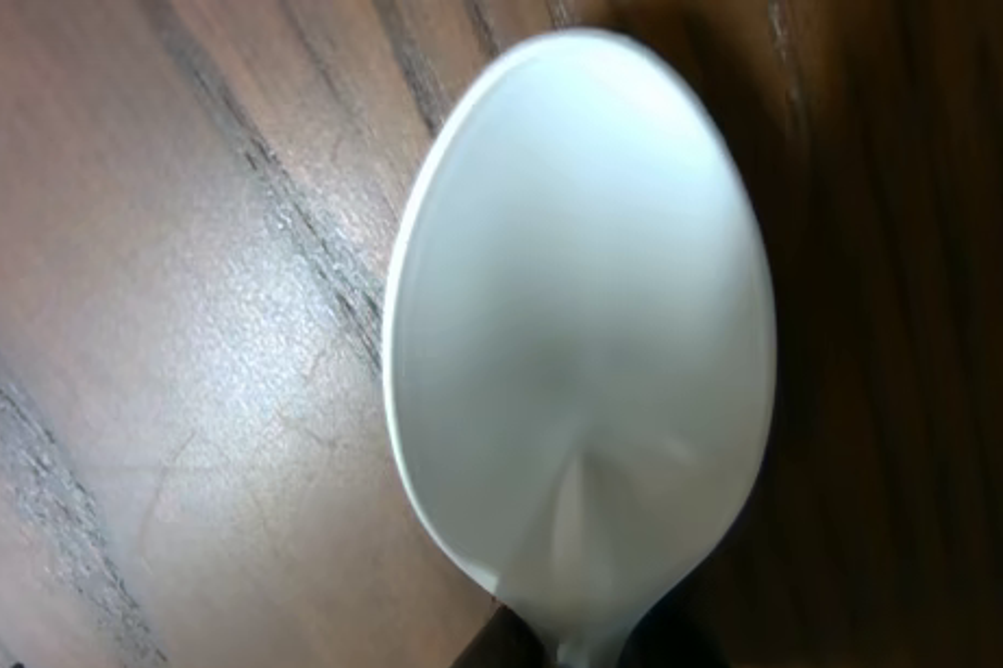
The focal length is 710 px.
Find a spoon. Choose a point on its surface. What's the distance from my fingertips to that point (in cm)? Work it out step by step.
Where the fingertips would meet: at (575, 643), depth ~ 9.5 cm
Spoon: at (579, 307), depth ~ 7.2 cm
Ahead = object depth - fingertip depth = 7.2 - 9.5 = -2.3 cm
Right of the fingertips ~ 0.1 cm
Down from the fingertips ~ -4.2 cm
Distance = sqrt(ahead**2 + right**2 + down**2) = sqrt((-2.3)**2 + 0.1**2 + (-4.2)**2) = 4.8 cm
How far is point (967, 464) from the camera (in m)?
0.083
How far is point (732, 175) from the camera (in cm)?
6.7
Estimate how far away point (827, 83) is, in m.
0.066
